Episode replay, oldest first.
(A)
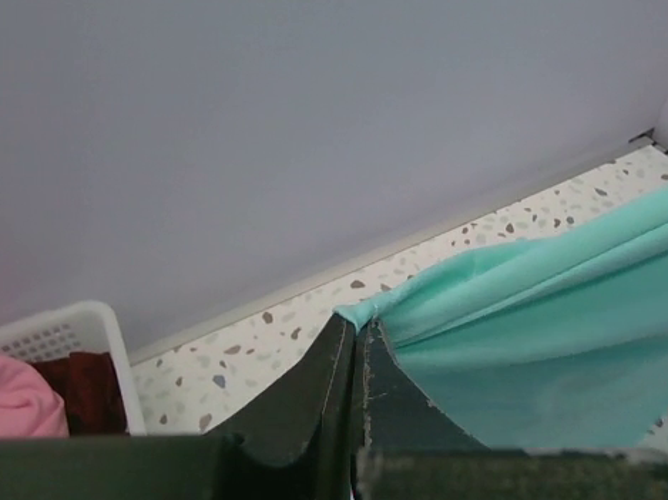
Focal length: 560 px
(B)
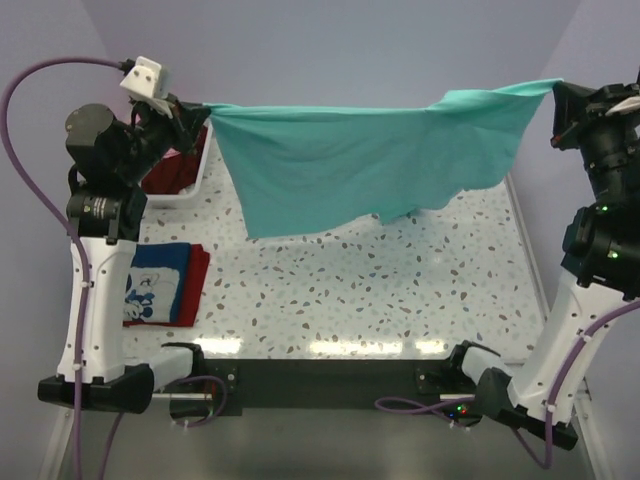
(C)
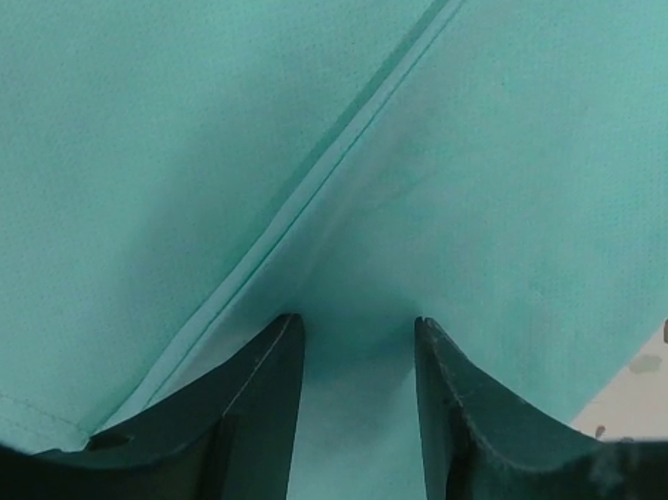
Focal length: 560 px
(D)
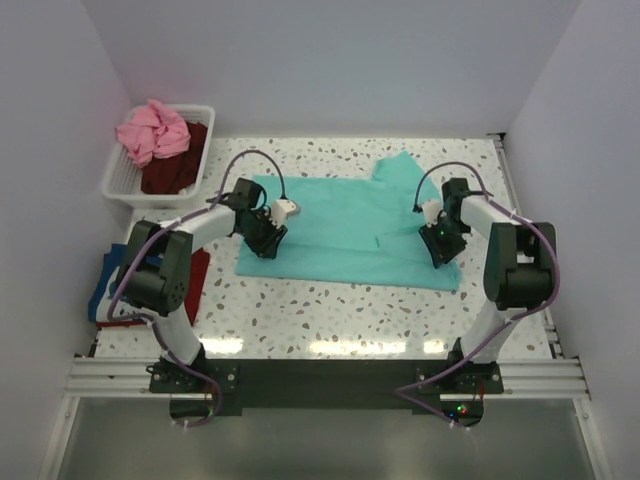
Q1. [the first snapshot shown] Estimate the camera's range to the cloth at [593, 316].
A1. about 0.173 m

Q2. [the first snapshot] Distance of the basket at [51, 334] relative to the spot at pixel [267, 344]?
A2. about 0.241 m

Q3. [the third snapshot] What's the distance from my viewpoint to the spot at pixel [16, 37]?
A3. about 0.126 m

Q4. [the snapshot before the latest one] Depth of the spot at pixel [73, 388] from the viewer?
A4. about 0.156 m

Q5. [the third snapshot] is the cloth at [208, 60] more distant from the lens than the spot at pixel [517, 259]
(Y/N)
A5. N

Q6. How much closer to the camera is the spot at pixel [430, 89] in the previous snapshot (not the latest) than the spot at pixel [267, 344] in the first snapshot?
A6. 0.587 m

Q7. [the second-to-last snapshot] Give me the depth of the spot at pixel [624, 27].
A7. about 0.131 m

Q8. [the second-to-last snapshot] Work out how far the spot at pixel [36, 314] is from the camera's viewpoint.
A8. about 0.148 m

